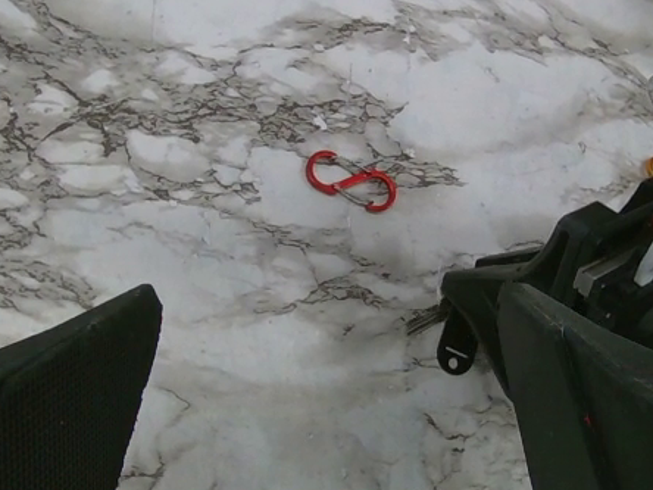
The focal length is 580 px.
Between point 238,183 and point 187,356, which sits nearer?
point 187,356

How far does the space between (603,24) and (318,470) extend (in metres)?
0.370

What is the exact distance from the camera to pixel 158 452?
25.2 cm

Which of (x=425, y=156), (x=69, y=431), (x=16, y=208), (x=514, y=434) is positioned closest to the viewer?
(x=69, y=431)

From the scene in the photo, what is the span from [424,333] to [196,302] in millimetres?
119

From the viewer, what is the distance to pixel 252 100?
1.001 ft

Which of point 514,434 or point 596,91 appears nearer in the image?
point 514,434

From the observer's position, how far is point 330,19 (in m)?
0.333

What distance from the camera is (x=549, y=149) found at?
0.365 m

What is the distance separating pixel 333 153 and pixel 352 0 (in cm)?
10.5

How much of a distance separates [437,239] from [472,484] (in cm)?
13.0

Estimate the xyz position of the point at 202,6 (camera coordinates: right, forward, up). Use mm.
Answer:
(-67, 308, 128)

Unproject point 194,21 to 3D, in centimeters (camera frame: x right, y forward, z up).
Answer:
(-7.0, 30.5, 11.9)

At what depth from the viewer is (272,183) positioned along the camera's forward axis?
0.298 metres

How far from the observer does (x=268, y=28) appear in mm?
318

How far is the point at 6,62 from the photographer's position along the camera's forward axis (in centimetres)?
26.9

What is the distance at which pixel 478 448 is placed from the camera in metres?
0.301

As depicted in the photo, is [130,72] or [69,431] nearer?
[69,431]

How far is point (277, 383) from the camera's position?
27.5cm

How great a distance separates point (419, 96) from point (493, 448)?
7.98 inches

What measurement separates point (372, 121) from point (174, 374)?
171mm

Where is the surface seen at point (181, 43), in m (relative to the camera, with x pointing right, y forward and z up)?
(-0.075, 0.300, 0.105)

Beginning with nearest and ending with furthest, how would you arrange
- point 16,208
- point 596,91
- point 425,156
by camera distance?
point 16,208
point 425,156
point 596,91
